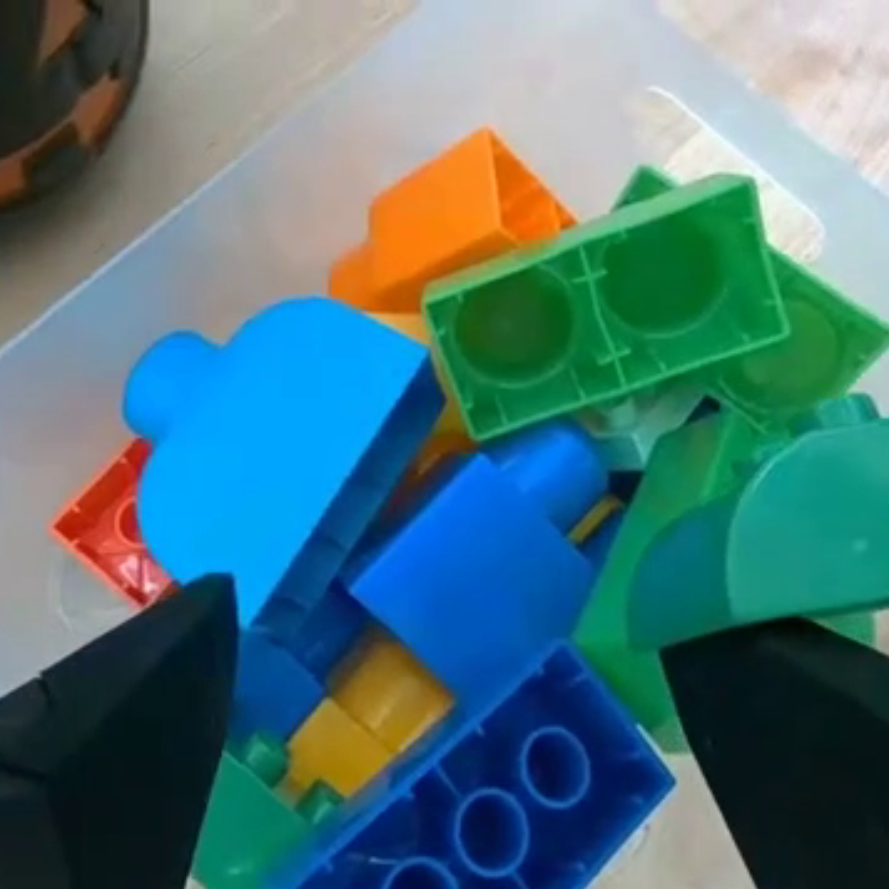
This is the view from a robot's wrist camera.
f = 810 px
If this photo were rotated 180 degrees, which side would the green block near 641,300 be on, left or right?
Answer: left
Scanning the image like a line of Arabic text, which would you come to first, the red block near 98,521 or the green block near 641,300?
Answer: the green block
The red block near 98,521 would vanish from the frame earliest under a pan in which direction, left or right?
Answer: right
